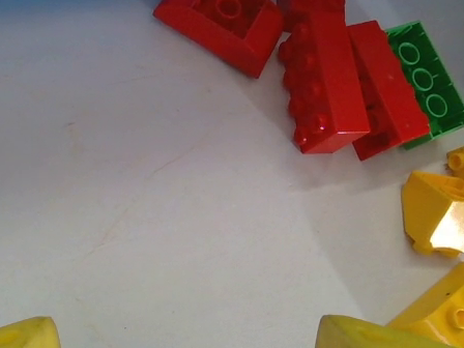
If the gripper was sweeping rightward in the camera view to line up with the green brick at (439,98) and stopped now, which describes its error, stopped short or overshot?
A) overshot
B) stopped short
B)
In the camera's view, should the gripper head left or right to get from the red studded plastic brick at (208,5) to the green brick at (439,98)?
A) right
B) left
A)
